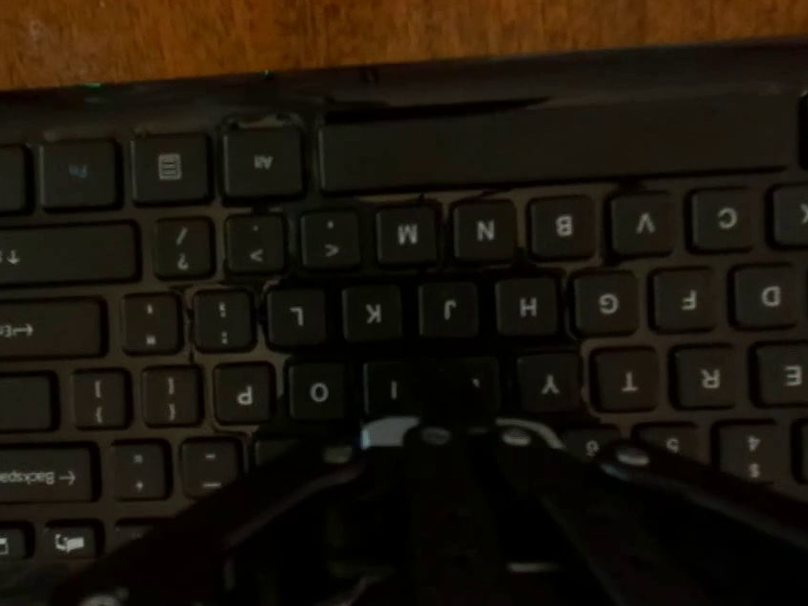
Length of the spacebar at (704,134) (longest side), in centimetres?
~11 centimetres.

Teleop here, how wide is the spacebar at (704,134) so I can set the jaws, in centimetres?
~2 centimetres.

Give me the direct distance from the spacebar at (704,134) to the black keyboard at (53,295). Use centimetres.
~17 centimetres.

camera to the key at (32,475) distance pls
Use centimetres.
~18 centimetres.

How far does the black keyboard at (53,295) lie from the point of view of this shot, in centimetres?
~18 centimetres.

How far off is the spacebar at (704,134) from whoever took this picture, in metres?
~0.17 metres.

